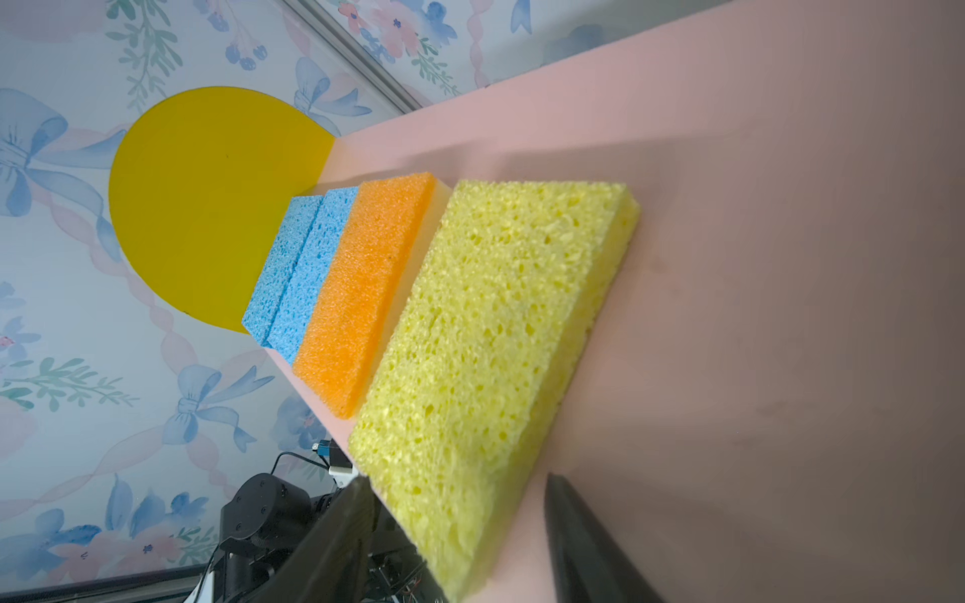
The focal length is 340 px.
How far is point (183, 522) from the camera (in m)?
0.65
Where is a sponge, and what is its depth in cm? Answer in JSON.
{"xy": [477, 367], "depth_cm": 11.2}
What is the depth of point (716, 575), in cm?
7.2
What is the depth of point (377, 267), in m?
0.17
